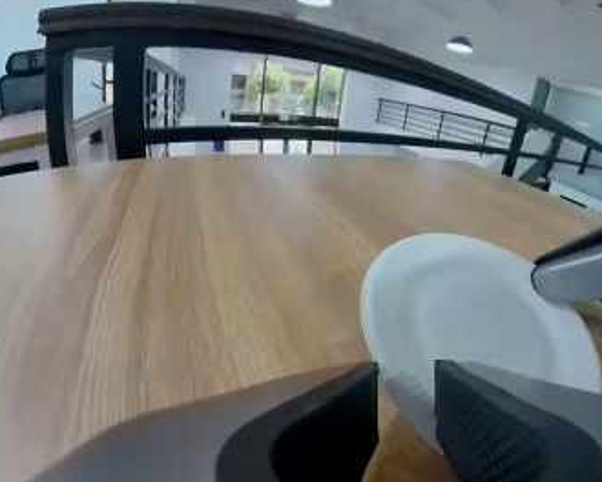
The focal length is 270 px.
Prompt: between the spot at pixel x=243, y=52 and the spot at pixel x=436, y=103 which is further from camera
Response: spot at pixel x=436, y=103

Prompt: How far does the spot at pixel x=581, y=75 lie from the point of view of this shot, in cm?
Response: 282

Prompt: Determine whether the spot at pixel x=575, y=194 is located at a distance greater than 50 cm from the camera. Answer yes or no.
Response: Yes

Prompt: I'm trying to figure out how much farther back the spot at pixel x=347, y=115 is than the spot at pixel x=584, y=92. Any idea, in cm?
Response: 448

